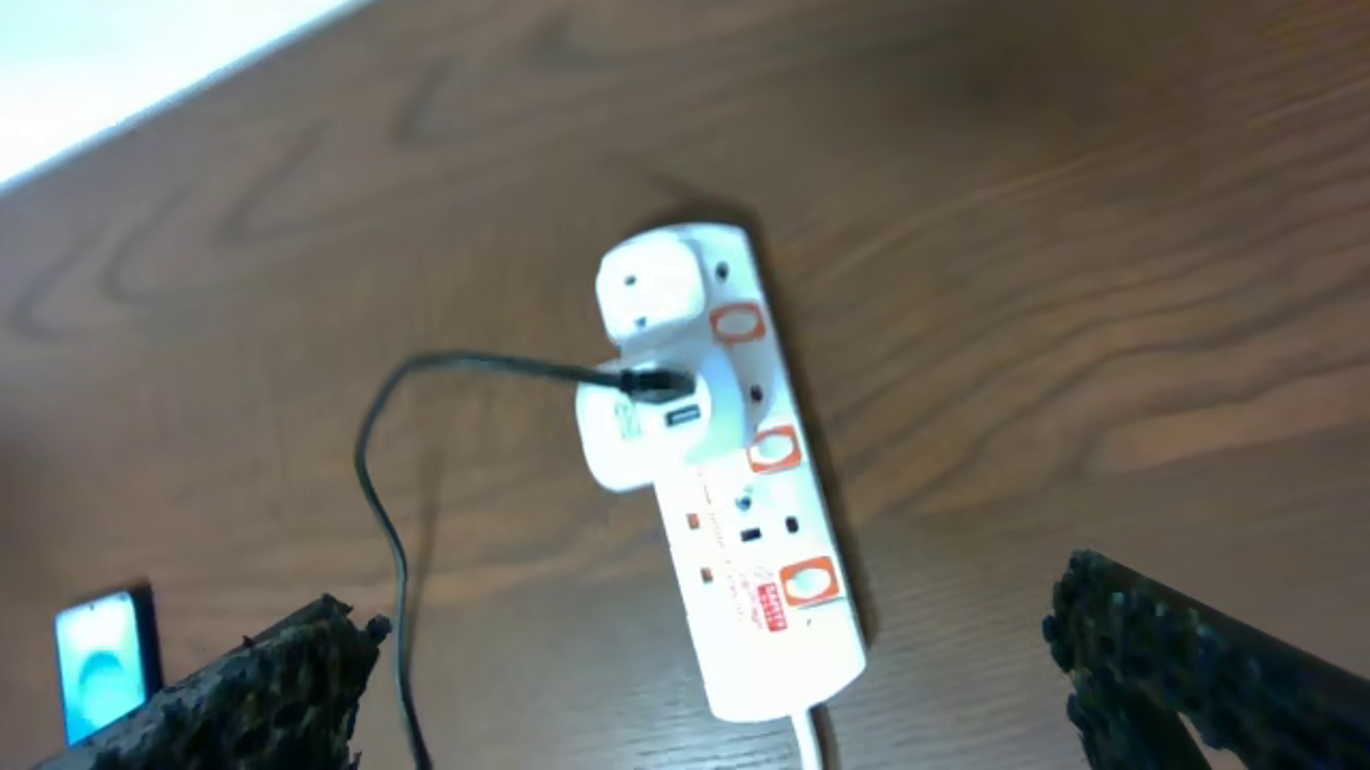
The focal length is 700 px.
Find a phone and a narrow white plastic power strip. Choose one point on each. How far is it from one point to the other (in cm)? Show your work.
Phone: at (108, 632), depth ≈ 41.3 cm
Narrow white plastic power strip: at (716, 448), depth ≈ 25.9 cm
Offset across the image ≈ 37.8 cm
Depth offset = 41.3 - 25.9 = 15.4 cm
Total distance = sqrt(offset across the image^2 + depth offset^2) = sqrt(37.8^2 + 15.4^2) = 40.8 cm
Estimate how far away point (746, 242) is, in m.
0.30
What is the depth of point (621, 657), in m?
0.32
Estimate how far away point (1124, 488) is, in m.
0.27
